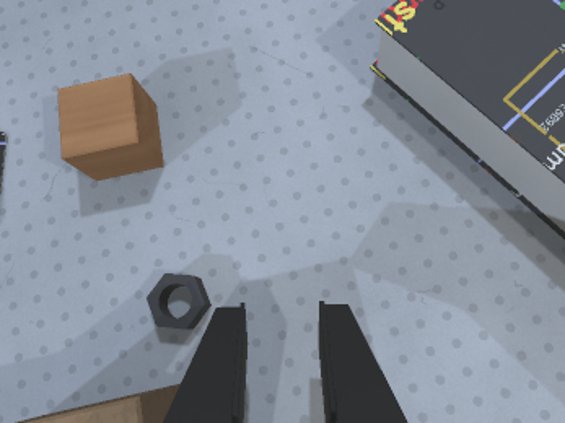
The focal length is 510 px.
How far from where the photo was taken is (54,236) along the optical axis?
17.6 cm

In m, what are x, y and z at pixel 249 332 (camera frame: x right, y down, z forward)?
(-0.010, 0.038, 0.161)

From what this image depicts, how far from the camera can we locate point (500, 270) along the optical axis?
0.157 meters

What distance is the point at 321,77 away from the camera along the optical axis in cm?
17.9

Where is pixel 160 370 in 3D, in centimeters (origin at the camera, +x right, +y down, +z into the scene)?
(-3.8, 4.9, 16.1)

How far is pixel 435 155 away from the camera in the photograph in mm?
167

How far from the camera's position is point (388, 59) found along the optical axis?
0.165m

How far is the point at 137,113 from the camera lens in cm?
15.9

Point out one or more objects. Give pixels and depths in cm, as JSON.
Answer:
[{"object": "block", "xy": [109, 127], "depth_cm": 15.6}, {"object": "nut", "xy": [163, 296], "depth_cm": 16.2}]

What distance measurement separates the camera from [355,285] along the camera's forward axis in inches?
6.32

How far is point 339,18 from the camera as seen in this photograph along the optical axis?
0.184m
